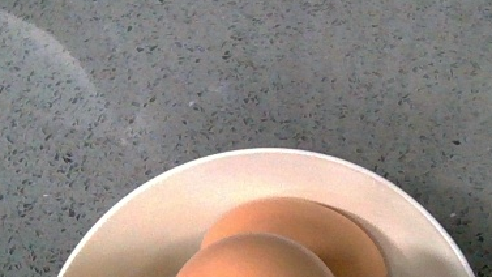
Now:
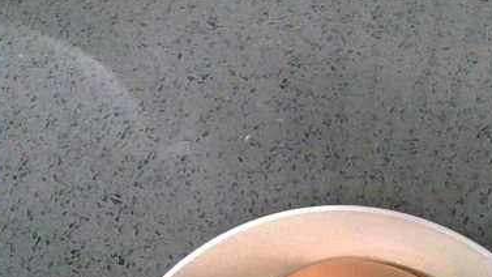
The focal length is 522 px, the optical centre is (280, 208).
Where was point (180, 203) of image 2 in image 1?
[128, 161]
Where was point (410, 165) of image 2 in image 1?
[338, 127]
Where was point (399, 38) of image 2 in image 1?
[333, 16]
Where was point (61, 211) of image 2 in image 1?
[15, 169]
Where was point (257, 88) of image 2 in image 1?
[202, 58]
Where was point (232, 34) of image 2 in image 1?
[180, 9]
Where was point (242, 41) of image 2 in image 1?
[188, 16]
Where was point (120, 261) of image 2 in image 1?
[71, 214]
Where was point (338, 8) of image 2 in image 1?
out of view
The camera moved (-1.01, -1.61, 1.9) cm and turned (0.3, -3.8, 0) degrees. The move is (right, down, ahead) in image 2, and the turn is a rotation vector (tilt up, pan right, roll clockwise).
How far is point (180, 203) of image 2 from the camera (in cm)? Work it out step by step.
In image 1: (128, 161)
Lens distortion: small
With the camera's turn undone = (128, 161) rotated by (-0.3, 3.8, 0) degrees = (165, 165)
Parallax in y = 165 − 203 = -38 px
Pixels from centre = 165 − 208 = -43 px
Depth = (focal length × move down − pixels from centre × move ahead) ÷ parallax = (522 × (-1.61) − (-43) × 1.9) ÷ (-38) = (-840.42 − (-81.7)) ÷ (-38) = -758.72 ÷ (-38) = 20.0 cm
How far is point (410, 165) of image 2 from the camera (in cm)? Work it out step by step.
In image 1: (338, 127)
Lens distortion: small
With the camera's turn undone = (338, 127) rotated by (-0.3, 3.8, 0) degrees = (373, 129)
Parallax in x = 373 − 410 = -37 px
Pixels from centre = 373 − 280 = 93 px
Depth = (focal length × move right − pixels from centre × move ahead) ÷ parallax = (522 × (-1.01) − 93 × 1.9) ÷ (-37) = (-527.22 − 176.7) ÷ (-37) = -703.92 ÷ (-37) = 19.0 cm
